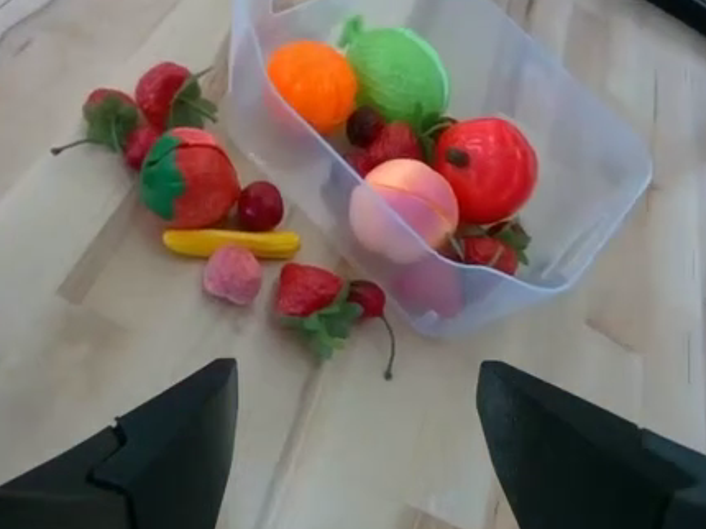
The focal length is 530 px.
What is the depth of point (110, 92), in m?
0.257
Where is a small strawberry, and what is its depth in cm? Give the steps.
Location: (307, 293)
Edges: (281, 273), (349, 335)
Span in the image = sqrt((349 - 281)**2 + (335 - 273)**2) = 92 px
Real span ~ 4.3 cm
Distance = focal length * real span / span in the image = 530 * 4.3 / 92 = 24.8 cm
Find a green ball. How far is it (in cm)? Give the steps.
Location: (394, 74)
Edges: (349, 60), (448, 89)
Span in the image = sqrt((448 - 349)**2 + (89 - 60)**2) = 103 px
Real span ~ 5.9 cm
Distance = focal length * real span / span in the image = 530 * 5.9 / 103 = 30.4 cm
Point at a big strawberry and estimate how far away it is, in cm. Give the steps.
Location: (186, 176)
Edges: (152, 148), (229, 212)
Span in the image = sqrt((229 - 152)**2 + (212 - 148)**2) = 100 px
Real span ~ 4.4 cm
Distance = focal length * real span / span in the image = 530 * 4.4 / 100 = 23.3 cm
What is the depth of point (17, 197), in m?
0.243
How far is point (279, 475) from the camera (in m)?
0.227
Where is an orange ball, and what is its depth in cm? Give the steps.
Location: (314, 82)
Edges: (280, 46), (352, 111)
Span in the image = sqrt((352 - 280)**2 + (111 - 46)**2) = 97 px
Real span ~ 5.2 cm
Distance = focal length * real span / span in the image = 530 * 5.2 / 97 = 28.4 cm
